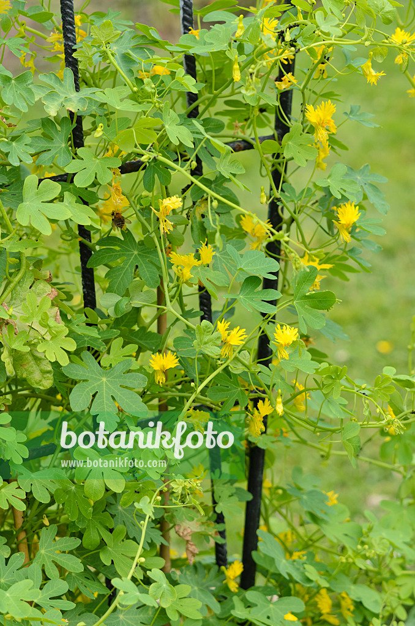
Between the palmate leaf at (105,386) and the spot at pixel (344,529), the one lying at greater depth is the spot at pixel (344,529).
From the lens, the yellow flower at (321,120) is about 26 inches away.
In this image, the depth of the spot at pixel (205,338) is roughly 24 inches.
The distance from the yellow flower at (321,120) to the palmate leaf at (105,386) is 11 inches.
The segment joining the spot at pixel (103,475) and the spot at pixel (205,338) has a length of 5 inches.
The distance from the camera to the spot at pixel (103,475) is 24 inches.
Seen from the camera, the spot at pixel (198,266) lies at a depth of 25 inches.
